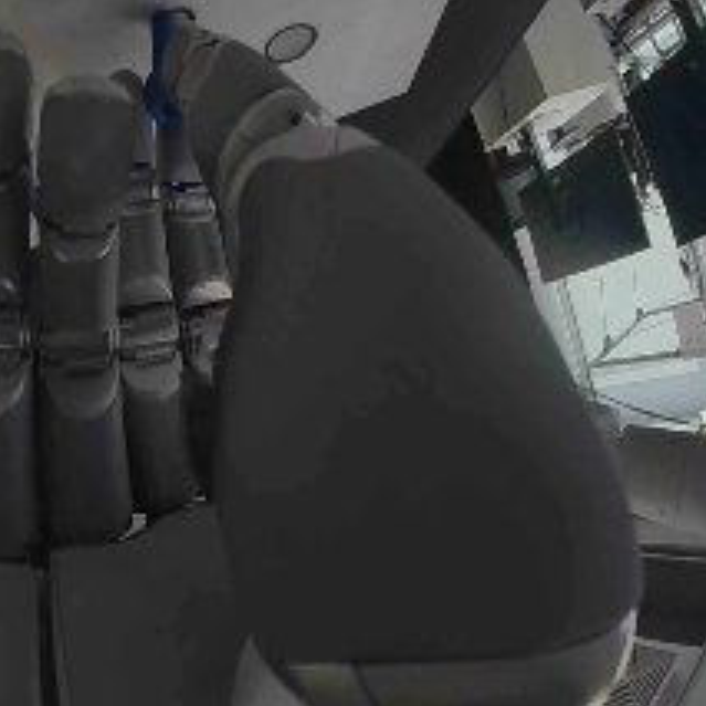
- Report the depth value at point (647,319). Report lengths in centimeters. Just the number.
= 345.0
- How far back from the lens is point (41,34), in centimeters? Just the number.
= 8.8
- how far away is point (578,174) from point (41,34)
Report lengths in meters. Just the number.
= 1.784
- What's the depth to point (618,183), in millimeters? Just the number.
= 1403
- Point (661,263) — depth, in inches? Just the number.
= 124.4
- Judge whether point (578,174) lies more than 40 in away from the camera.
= yes
